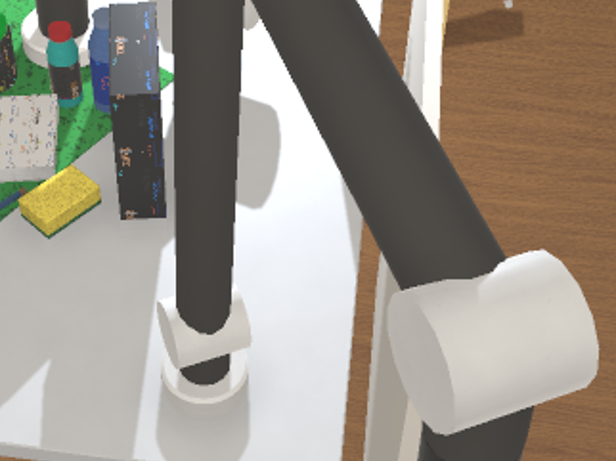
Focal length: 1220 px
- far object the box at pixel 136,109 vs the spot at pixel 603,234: spot at pixel 603,234
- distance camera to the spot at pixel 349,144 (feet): 2.2
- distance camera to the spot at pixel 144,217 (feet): 5.0
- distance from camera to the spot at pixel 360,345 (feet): 8.3
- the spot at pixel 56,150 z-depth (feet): 5.2
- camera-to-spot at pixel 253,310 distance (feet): 4.7
